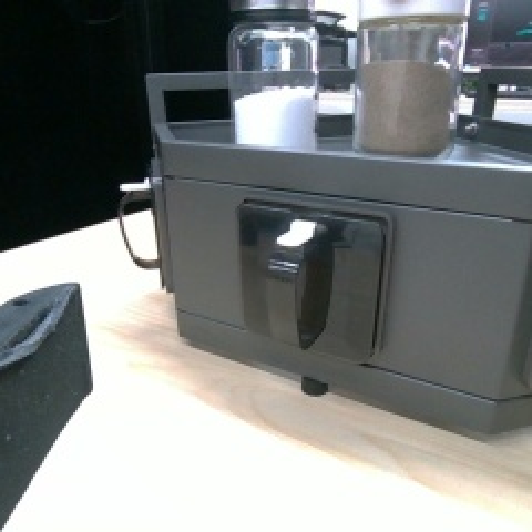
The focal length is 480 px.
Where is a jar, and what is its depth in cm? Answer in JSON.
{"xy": [273, 36], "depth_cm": 30.7}
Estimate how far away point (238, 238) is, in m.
0.29
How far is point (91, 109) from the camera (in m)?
1.61
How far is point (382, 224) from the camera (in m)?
0.24
